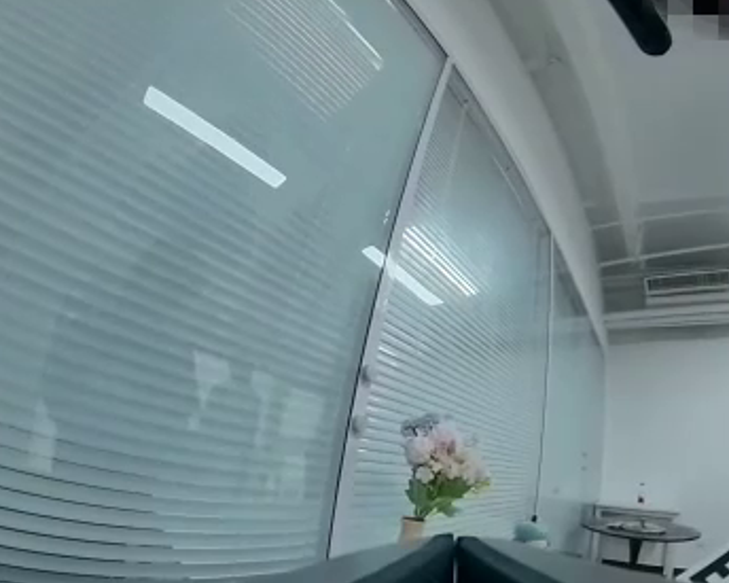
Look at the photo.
[request] hey which is further back, point [672, 475] or point [431, 319]
[reply] Point [672, 475].
[request] Given point [393, 92] and point [687, 340], return the one closer to the camera.
[reply] Point [393, 92].
[request] What distance separates point [662, 280] from the camera?
[reply] About 2.45 m.
[request] how far away is point [490, 81] from the camera in this shot
[reply] About 1.34 m.
[request] What is the depth value of point [496, 312]?
[reply] About 1.03 m.
[request] How far would I have to move to get from point [687, 340] to point [496, 312] in a straight line?
[reply] About 3.15 m.
[request] Estimate how far point [490, 81] lies from point [431, 319] in the physical scene.
[reply] About 1.25 m.
